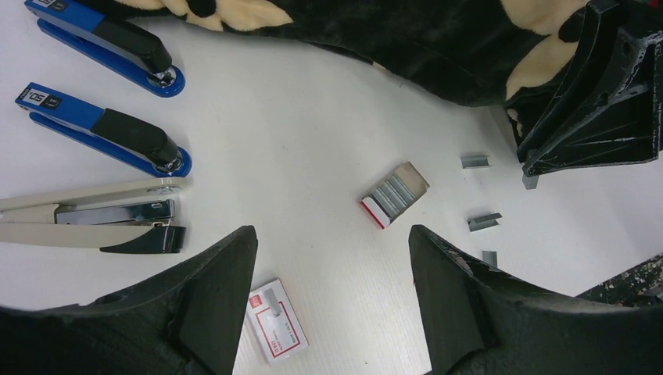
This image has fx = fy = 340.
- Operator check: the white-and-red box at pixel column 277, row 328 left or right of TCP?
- Left.
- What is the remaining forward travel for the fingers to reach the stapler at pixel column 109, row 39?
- 21.8 cm.
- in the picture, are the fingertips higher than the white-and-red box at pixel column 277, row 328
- Yes.
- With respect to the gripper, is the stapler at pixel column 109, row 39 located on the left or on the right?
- Left.
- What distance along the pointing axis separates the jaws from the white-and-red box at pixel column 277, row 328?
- 1.7 cm.
